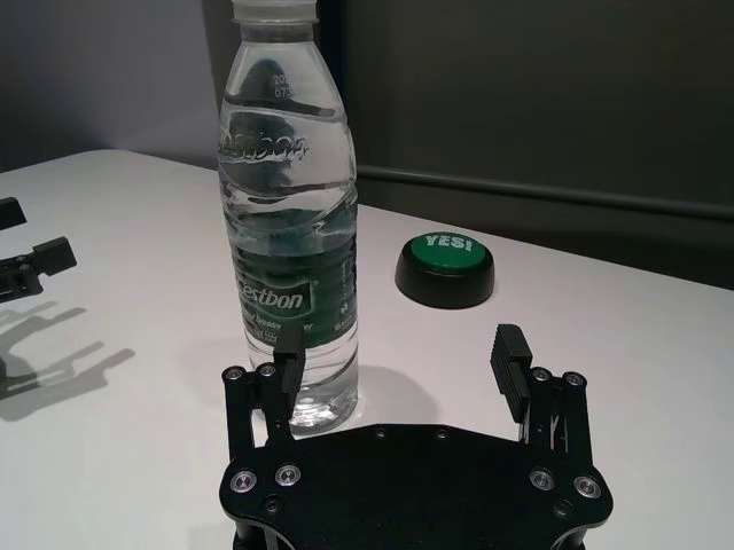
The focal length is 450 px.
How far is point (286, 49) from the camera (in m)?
0.17
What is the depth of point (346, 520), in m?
0.10
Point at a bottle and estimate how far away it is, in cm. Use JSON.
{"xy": [287, 149], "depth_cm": 18.1}
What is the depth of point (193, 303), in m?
0.39
